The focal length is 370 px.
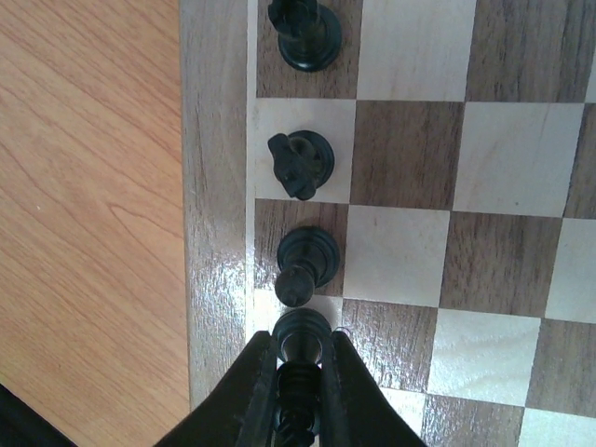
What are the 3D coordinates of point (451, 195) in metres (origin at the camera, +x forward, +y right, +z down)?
(0.105, 0.044, -0.008)

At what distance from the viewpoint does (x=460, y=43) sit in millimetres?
97

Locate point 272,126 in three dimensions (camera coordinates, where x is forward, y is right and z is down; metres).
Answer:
(0.111, -0.008, -0.029)

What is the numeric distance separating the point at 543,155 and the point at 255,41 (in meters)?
0.087

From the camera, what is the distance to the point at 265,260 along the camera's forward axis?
4.73 inches

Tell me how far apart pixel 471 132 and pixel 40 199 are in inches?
6.81

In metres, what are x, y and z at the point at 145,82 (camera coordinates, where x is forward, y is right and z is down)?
(0.140, -0.059, -0.054)

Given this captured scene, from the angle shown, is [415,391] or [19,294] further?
[19,294]

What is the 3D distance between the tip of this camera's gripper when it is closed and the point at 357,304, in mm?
29

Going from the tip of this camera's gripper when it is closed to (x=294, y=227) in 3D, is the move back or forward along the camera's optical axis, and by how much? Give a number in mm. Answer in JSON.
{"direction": "forward", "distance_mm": 21}

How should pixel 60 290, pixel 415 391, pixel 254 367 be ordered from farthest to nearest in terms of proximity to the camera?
1. pixel 60 290
2. pixel 415 391
3. pixel 254 367

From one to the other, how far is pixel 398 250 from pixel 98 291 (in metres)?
0.134

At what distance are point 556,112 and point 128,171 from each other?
14.8cm

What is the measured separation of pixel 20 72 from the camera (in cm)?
14.9

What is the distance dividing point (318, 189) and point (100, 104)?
100 mm

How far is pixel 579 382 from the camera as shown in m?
0.109

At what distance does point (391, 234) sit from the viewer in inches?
4.35

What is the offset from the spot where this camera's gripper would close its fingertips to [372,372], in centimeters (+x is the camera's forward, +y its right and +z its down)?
(2.6, 2.3, 1.6)

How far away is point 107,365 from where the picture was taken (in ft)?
0.563

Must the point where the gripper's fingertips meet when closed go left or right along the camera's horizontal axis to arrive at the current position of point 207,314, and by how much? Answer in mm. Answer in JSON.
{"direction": "left", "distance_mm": 33}

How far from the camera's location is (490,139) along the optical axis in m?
0.100

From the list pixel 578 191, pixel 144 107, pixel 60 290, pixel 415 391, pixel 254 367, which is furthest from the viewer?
pixel 60 290

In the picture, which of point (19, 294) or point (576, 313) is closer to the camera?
point (576, 313)

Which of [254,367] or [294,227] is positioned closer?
[254,367]

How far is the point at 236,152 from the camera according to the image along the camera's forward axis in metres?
0.114

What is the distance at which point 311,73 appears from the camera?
0.105 m

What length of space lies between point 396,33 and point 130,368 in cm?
17.5
